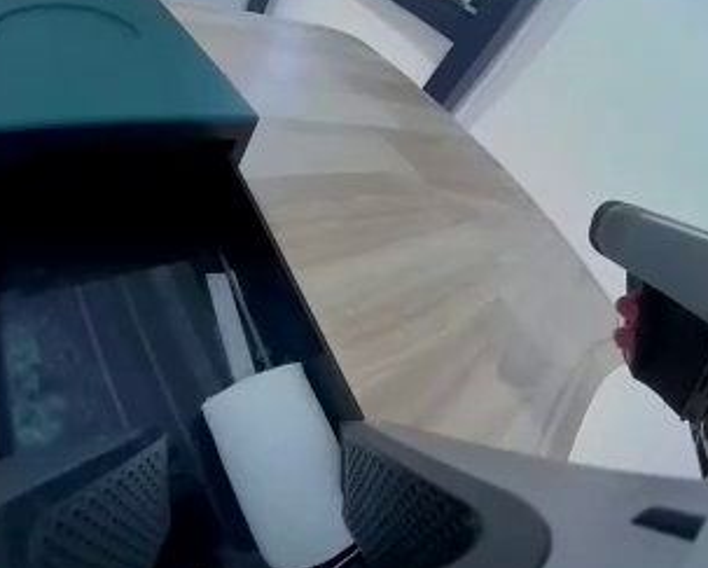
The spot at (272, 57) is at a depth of 39.1 cm.
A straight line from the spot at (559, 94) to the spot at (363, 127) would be 73.4 cm long.
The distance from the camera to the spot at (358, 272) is 23.5 cm.
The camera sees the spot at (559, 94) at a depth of 81.0 cm.
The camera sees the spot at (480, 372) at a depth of 24.9 cm.
